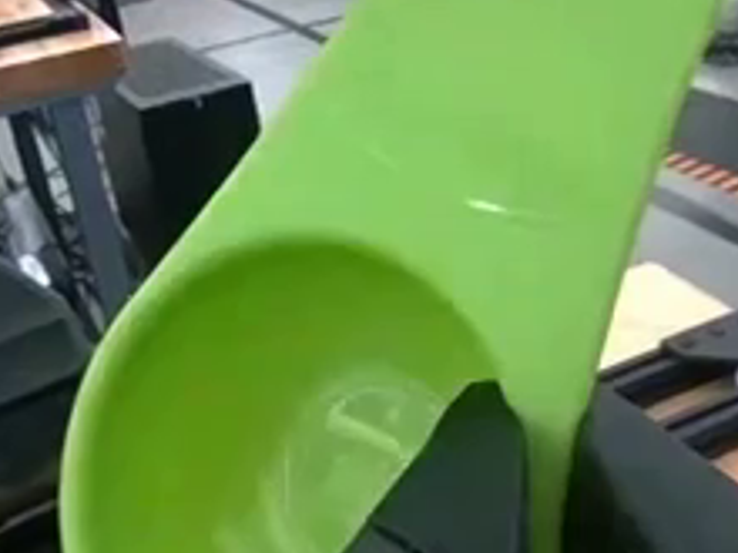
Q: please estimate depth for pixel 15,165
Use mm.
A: 2867 mm.
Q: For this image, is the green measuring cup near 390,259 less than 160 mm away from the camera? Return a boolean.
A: True
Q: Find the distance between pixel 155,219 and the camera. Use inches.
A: 92.3 in.
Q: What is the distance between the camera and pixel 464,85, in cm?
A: 10.6 cm.
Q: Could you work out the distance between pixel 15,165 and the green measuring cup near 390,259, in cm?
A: 292.0 cm.
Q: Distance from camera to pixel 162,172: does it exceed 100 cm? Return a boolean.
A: True
